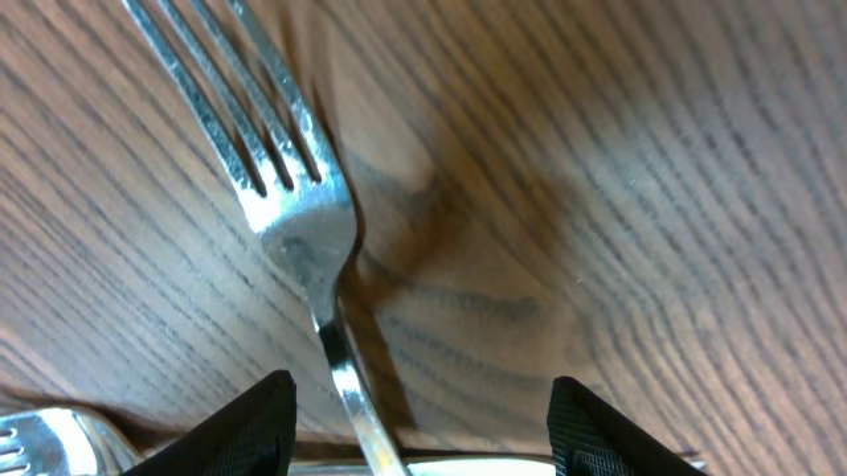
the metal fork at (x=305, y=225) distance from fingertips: 4.6 centimetres.
